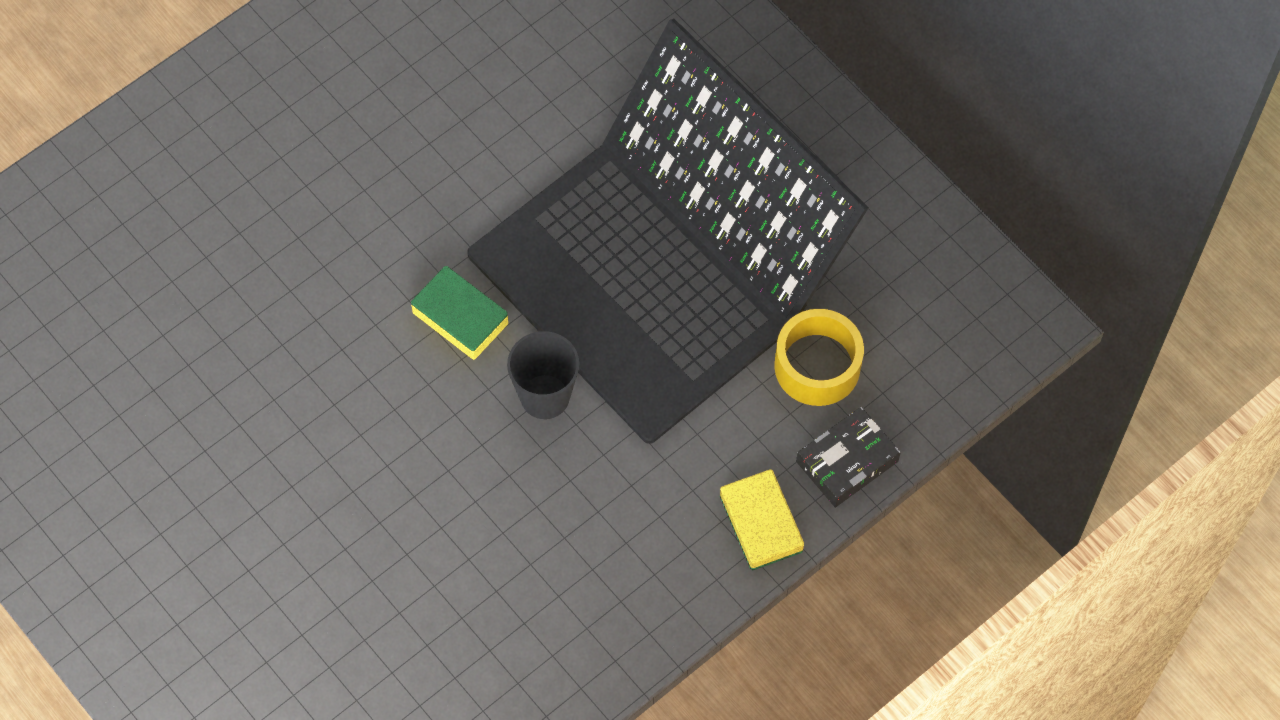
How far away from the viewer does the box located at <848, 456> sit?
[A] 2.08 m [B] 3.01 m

[B] 3.01 m

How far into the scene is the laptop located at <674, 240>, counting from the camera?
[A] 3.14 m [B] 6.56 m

[A] 3.14 m

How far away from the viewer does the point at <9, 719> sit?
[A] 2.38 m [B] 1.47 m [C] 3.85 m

[C] 3.85 m

